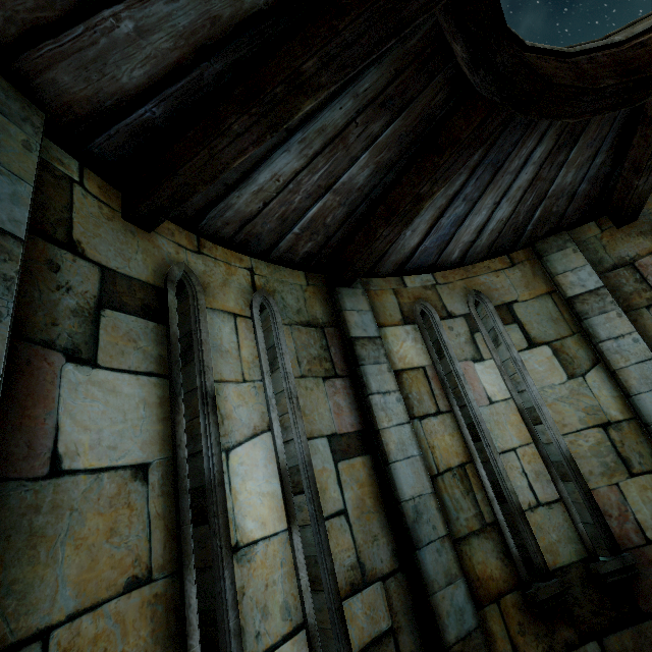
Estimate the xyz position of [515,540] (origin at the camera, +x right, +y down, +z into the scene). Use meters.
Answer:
(2.19, 2.47, 3.76)

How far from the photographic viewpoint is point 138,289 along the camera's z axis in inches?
94.7

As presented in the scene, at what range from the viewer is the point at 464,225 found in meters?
4.23

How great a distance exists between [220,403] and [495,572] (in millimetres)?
3375

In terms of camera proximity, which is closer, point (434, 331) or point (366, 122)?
point (366, 122)

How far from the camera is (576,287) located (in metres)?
4.71

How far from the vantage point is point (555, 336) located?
15.3 ft

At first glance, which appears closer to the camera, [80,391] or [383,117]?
[80,391]

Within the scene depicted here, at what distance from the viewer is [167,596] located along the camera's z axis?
5.78ft

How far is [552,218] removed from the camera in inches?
181

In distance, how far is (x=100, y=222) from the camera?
7.66ft

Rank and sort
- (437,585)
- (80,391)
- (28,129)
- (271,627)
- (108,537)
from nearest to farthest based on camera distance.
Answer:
(108,537)
(80,391)
(28,129)
(271,627)
(437,585)

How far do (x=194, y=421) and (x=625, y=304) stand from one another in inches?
221

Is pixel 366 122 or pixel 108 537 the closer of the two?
pixel 108 537

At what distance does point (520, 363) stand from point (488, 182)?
247 cm

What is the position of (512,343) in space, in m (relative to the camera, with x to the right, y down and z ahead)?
(2.67, 0.25, 4.65)

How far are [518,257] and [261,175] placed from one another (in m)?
4.33

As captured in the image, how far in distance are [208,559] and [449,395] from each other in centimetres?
324

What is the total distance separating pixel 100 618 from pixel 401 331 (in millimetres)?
3920

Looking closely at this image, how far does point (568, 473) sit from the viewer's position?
4.00m

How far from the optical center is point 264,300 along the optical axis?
357cm

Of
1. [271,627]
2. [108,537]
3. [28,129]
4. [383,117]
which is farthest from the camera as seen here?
[383,117]

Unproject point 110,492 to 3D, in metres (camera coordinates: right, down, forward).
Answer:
(-1.14, 0.88, 1.72)
